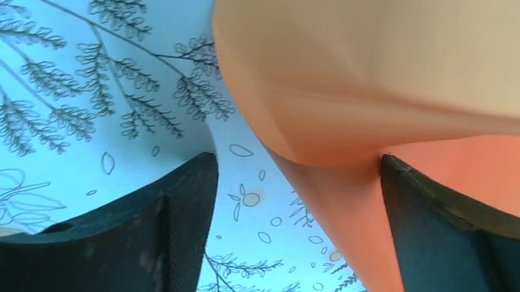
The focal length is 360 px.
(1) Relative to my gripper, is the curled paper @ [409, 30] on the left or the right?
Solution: right
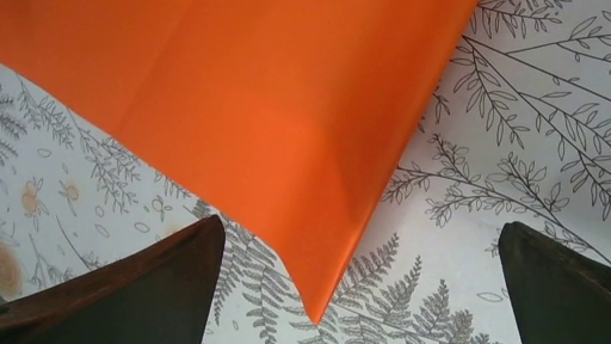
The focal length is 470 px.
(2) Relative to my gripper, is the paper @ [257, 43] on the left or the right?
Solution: left
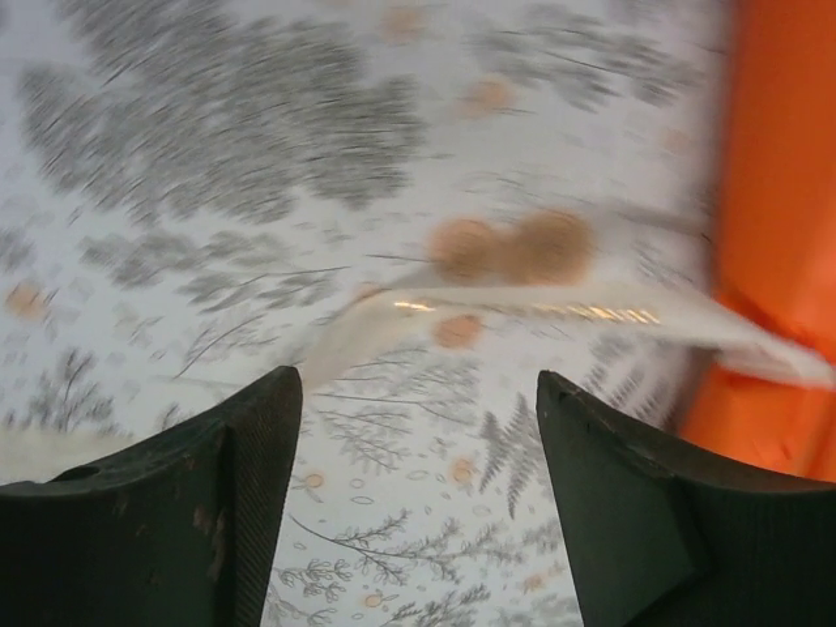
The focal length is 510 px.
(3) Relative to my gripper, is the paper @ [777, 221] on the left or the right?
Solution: right
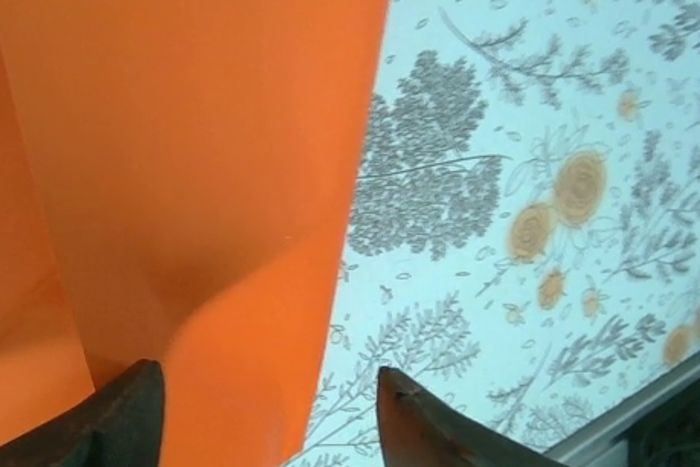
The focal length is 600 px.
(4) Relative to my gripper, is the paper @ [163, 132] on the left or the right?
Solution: left
